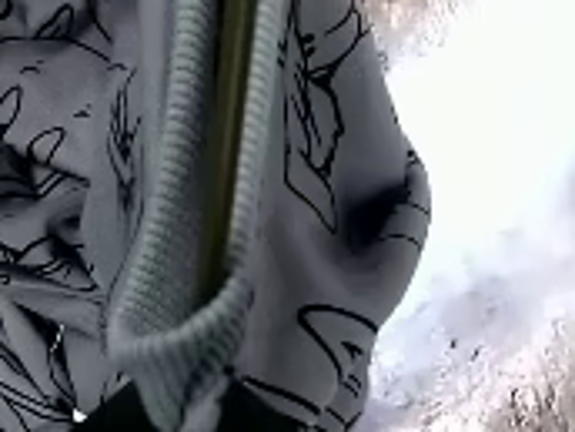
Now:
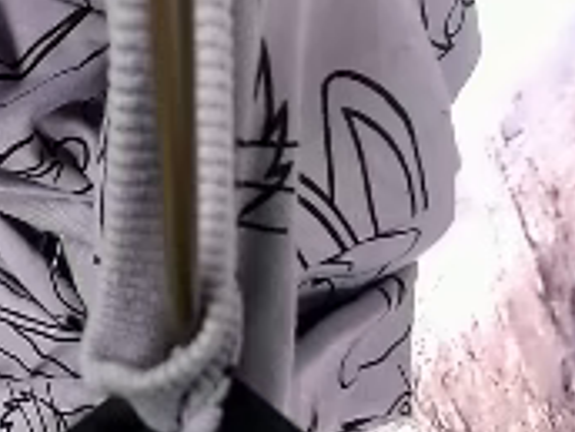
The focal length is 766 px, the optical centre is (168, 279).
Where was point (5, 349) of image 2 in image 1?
out of view
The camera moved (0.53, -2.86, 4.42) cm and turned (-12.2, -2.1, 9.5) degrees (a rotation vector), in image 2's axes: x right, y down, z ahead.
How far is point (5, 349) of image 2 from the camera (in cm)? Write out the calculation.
Same point in image 1: out of view, so can't triangulate
Estimated depth ~ 31.5 cm
